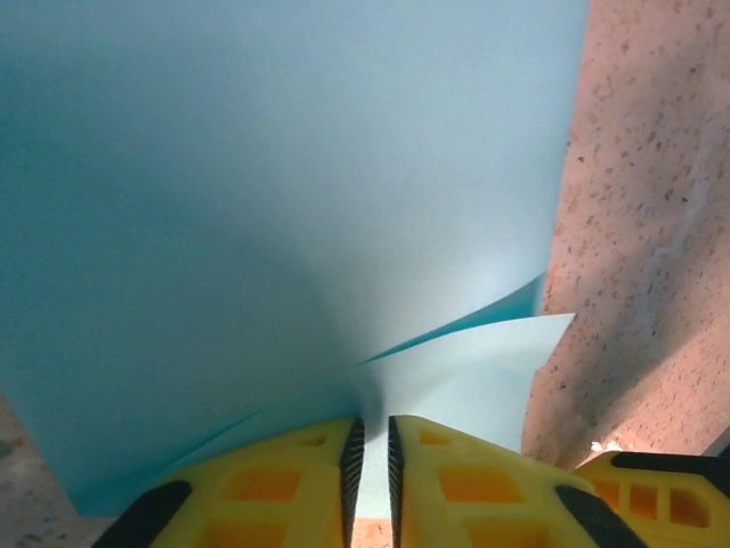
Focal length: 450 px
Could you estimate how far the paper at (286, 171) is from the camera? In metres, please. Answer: 0.063 m.
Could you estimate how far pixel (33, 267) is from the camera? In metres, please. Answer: 0.050 m.
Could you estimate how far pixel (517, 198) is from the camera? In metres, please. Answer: 0.092 m.
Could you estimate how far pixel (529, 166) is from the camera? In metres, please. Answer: 0.091 m.
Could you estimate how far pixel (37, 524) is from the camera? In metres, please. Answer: 0.062 m.
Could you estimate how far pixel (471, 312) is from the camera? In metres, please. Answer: 0.099 m.
